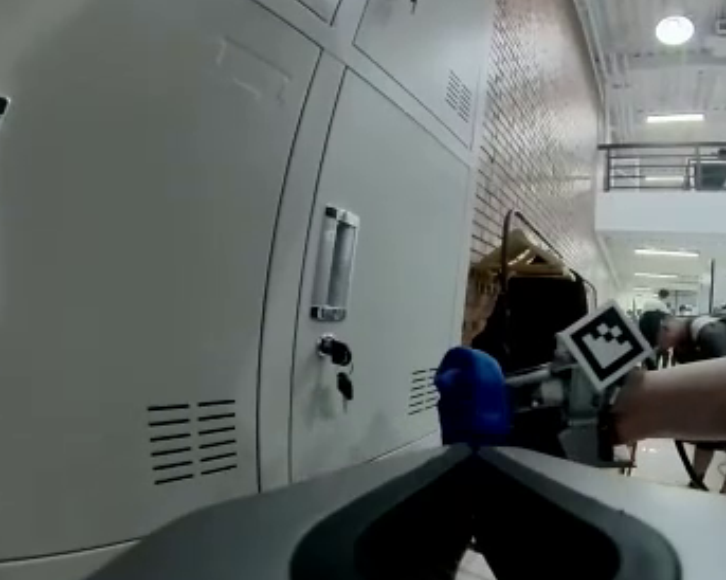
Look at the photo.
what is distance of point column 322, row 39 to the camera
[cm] 27.7 cm
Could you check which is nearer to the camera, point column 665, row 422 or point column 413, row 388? point column 665, row 422
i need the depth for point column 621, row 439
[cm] 21.7 cm
